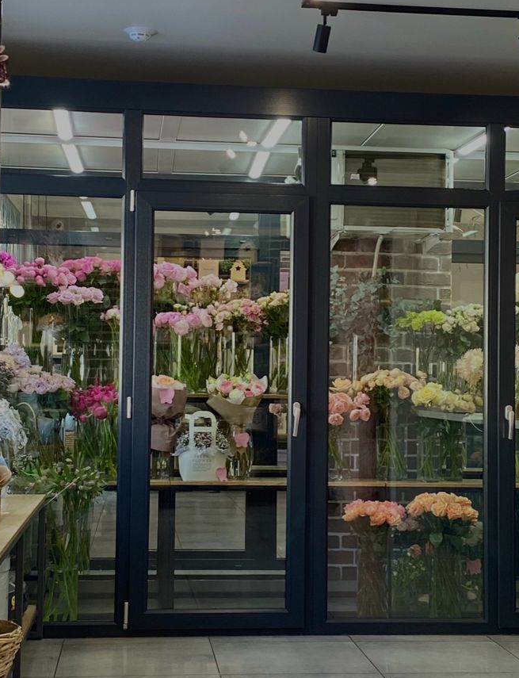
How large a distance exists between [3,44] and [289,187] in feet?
4.47

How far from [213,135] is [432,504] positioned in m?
1.88

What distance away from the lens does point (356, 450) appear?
402 cm

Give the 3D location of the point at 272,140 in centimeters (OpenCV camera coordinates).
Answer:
(6, -87, 399)

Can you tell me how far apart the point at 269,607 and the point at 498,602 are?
1.01 meters

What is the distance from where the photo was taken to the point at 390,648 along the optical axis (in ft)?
12.5

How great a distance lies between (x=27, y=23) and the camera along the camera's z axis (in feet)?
11.8

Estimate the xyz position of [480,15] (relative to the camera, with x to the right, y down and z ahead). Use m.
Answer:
(0.82, -1.20, 3.36)

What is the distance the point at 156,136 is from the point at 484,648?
2.57m

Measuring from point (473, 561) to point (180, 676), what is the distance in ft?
4.67

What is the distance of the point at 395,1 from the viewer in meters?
3.37

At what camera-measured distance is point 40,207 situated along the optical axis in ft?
12.7

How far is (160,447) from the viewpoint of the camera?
12.9 ft

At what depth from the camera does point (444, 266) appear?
4.05 m

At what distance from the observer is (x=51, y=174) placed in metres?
3.86

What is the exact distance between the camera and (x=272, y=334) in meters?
4.00

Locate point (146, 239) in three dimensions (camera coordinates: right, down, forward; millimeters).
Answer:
(-480, -423, 3895)

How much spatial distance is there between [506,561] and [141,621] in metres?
1.61
